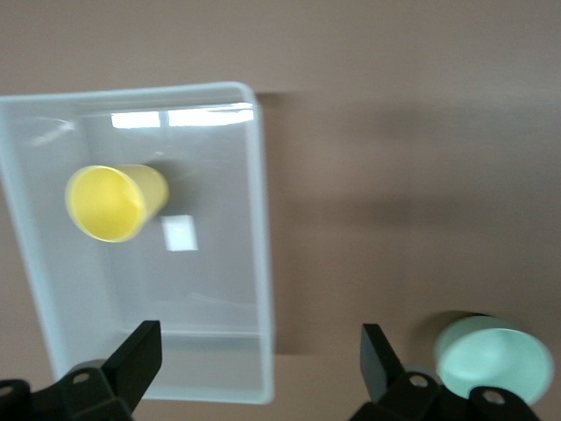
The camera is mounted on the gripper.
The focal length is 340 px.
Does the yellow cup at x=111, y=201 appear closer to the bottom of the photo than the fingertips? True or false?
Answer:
False.
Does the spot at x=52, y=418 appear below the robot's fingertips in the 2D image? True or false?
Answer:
True.
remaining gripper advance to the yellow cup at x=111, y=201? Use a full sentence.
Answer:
Along the tool axis, the yellow cup at x=111, y=201 sits beyond the tool tip by 22.7 centimetres.
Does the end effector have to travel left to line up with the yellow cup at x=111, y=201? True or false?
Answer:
True.
